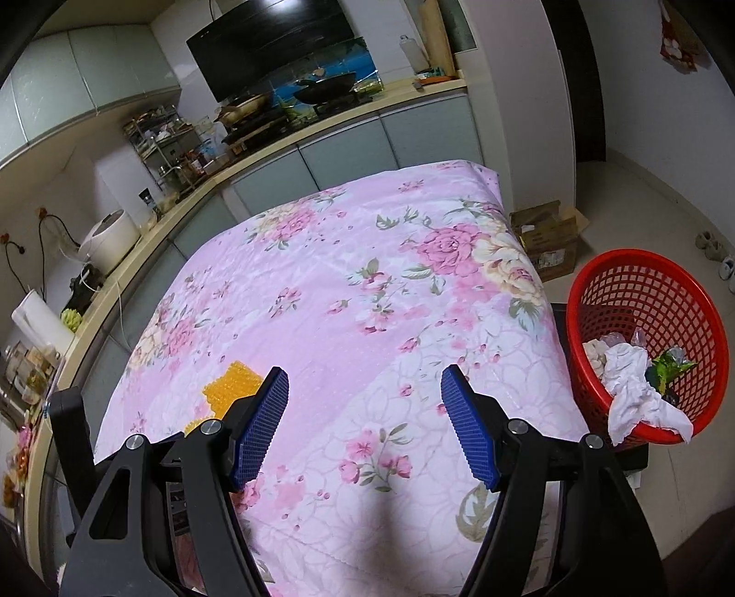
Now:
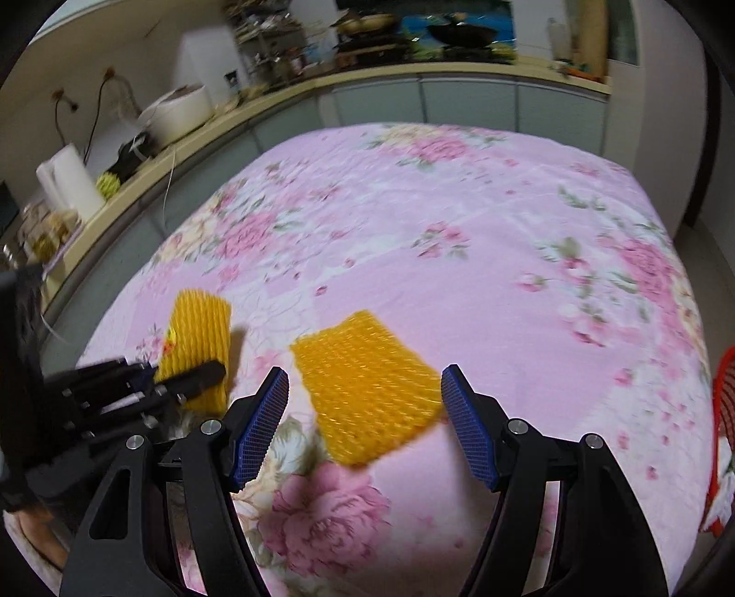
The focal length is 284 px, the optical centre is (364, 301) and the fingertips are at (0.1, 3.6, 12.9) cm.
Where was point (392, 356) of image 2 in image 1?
[247, 380]
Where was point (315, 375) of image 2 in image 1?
[214, 402]
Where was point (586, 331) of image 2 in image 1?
[373, 325]
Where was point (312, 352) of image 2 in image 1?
[212, 392]
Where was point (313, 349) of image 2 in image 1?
[213, 389]
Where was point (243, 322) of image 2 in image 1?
[186, 391]
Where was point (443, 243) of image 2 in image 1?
[286, 302]
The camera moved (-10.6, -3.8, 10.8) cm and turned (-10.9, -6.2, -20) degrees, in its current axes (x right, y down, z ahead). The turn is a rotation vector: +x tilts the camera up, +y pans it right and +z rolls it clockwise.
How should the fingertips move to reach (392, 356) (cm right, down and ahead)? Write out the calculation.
Same point in image 1: (247, 380)
Lens distortion: too large to triangulate
Estimated depth ≈ 14.4 cm
Right of the camera = (x − centre x) × depth ÷ focal length = (392 − 364) × 14.4 ÷ 284 = 1.4 cm
Down from the camera = (y − centre y) × depth ÷ focal length = (356 − 301) × 14.4 ÷ 284 = 2.8 cm
Offset = (right, down, depth) − fingertips = (1.4, 2.8, 14.4) − (0.1, 3.6, 12.9) = (1.3, -0.8, 1.5) cm
Between the fingers? no
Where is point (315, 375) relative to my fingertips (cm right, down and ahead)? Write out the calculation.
Same point in image 1: (214, 402)
Lens distortion: too large to triangulate
Estimated depth ≈ 14.6 cm
Right of the camera = (x − centre x) × depth ÷ focal length = (315 − 364) × 14.6 ÷ 284 = -2.5 cm
Down from the camera = (y − centre y) × depth ÷ focal length = (375 − 301) × 14.6 ÷ 284 = 3.8 cm
Offset = (right, down, depth) − fingertips = (-2.5, 3.8, 14.6) − (0.1, 3.6, 12.9) = (-2.6, 0.2, 1.7) cm
Between the fingers? no
